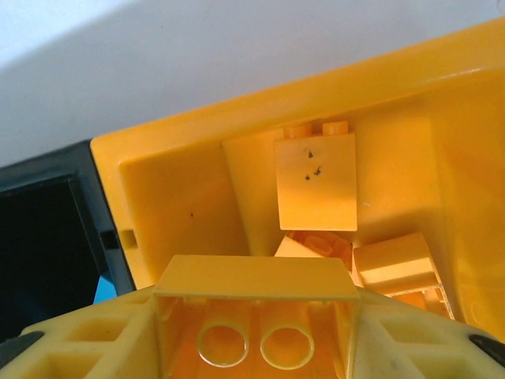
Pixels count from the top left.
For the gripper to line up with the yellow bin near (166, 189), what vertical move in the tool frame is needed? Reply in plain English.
The gripper's vertical error to the yellow bin near (166, 189), expressed in its own frame, is 2.0 cm up.
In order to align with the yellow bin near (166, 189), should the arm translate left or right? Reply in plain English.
With respect to the fingers, the yellow bin near (166, 189) is located on the left.
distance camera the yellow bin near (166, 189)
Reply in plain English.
Seen from the camera, the yellow bin near (166, 189) lies at a depth of 11.6 cm.
